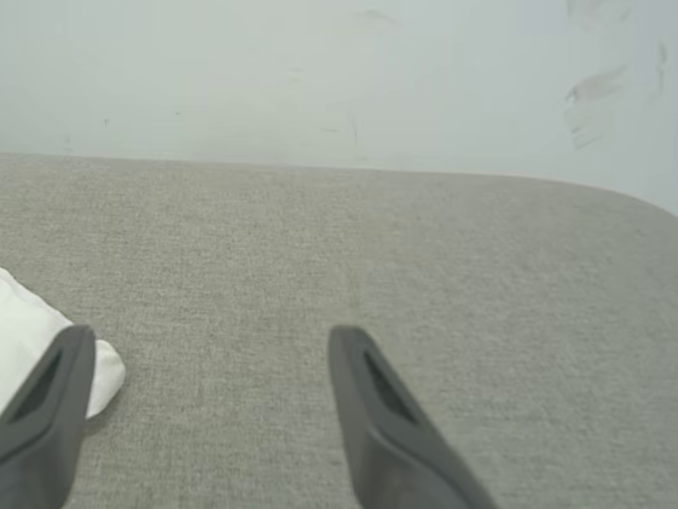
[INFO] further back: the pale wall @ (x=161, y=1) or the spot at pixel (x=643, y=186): the spot at pixel (x=643, y=186)
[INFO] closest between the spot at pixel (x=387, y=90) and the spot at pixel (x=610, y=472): the spot at pixel (x=610, y=472)
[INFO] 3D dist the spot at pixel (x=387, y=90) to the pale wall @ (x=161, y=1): 212 millimeters
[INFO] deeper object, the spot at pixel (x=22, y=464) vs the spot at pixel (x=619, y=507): the spot at pixel (x=619, y=507)
